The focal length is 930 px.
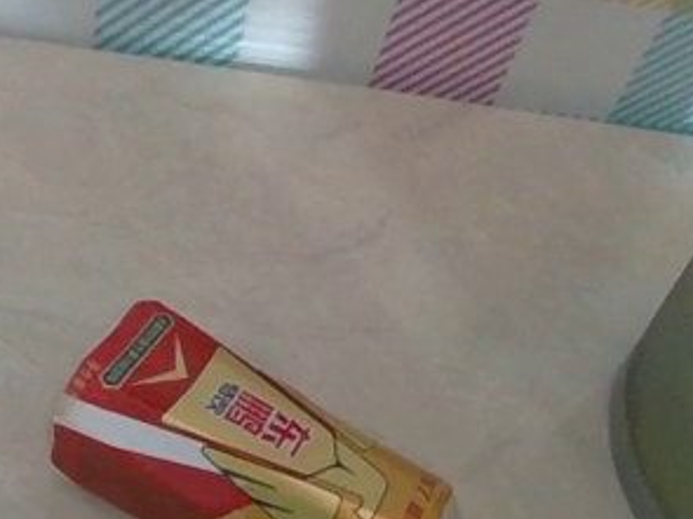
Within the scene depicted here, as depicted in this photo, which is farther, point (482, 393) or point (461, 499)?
point (482, 393)

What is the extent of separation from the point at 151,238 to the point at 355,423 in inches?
5.40

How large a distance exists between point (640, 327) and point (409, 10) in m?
0.231

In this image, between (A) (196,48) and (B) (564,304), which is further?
(A) (196,48)

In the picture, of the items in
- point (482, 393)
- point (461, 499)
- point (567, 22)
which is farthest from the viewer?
point (567, 22)

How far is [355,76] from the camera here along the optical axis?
59.2 centimetres

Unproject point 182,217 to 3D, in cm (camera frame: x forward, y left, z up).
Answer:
(46.7, 8.4, 2.1)

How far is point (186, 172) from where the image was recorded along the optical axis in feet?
1.610

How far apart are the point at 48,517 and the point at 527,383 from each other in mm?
231

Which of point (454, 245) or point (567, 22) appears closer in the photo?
point (454, 245)

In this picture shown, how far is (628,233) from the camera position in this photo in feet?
1.812

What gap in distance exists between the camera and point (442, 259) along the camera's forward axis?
49.6cm

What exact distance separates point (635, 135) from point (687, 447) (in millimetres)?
297

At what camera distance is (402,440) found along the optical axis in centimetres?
41.1

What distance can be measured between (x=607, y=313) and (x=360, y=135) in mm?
174

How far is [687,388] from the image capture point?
386 mm

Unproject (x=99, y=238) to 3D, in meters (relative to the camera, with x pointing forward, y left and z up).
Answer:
(0.444, 0.120, 0.010)

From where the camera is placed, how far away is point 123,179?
47.4 centimetres

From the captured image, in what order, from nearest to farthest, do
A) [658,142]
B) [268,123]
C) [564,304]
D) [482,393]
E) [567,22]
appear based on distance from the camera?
1. [482,393]
2. [564,304]
3. [268,123]
4. [567,22]
5. [658,142]

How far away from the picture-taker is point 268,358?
0.422 m

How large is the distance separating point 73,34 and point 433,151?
0.224 metres

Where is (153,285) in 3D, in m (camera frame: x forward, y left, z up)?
(0.433, 0.091, -0.012)

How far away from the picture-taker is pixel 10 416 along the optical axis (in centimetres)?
36.8
